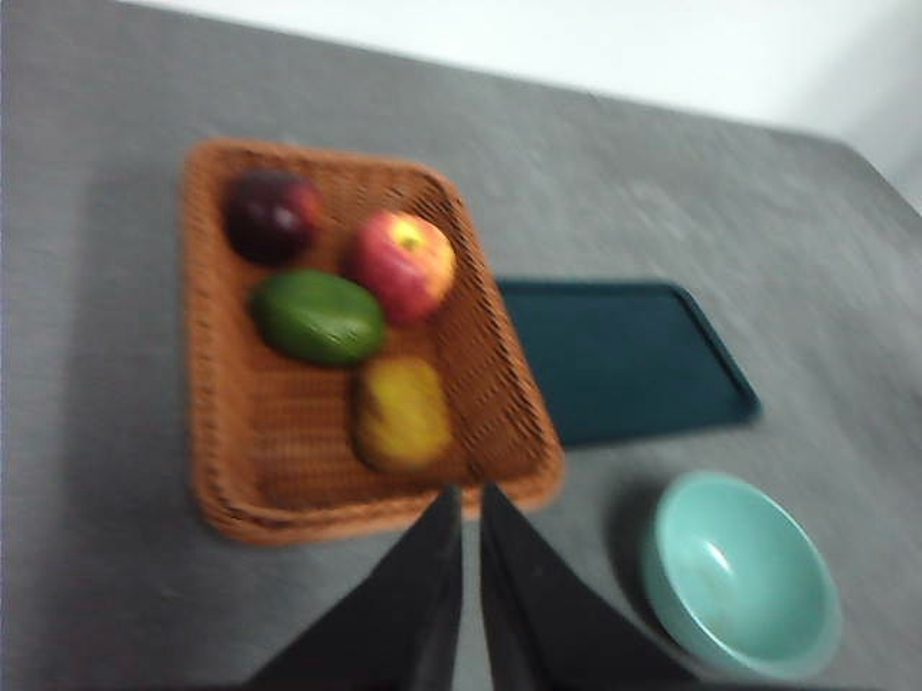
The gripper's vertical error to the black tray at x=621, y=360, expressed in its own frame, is 130 mm down.
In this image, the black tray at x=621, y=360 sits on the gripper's right.
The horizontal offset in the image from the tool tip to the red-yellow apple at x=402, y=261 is 46 mm to the left.
